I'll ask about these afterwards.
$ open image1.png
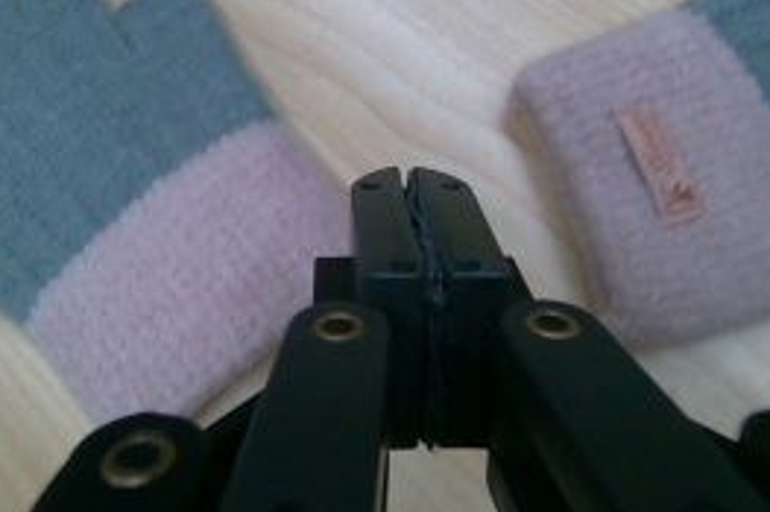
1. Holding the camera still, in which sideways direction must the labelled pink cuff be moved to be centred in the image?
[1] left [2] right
[1]
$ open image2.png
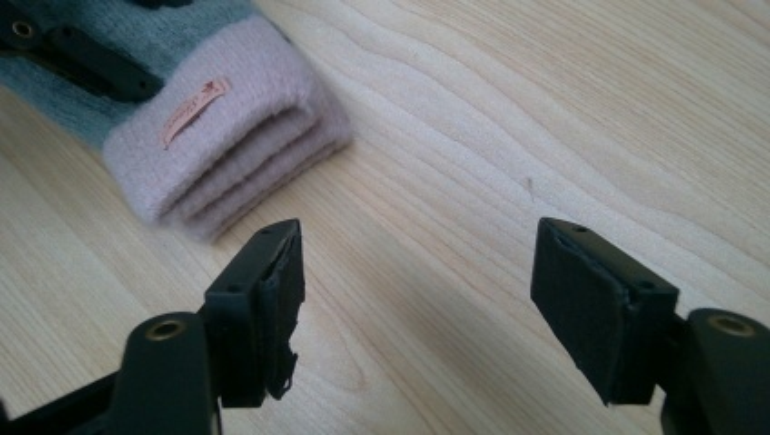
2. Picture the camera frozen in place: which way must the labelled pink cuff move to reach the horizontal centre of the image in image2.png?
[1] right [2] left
[1]
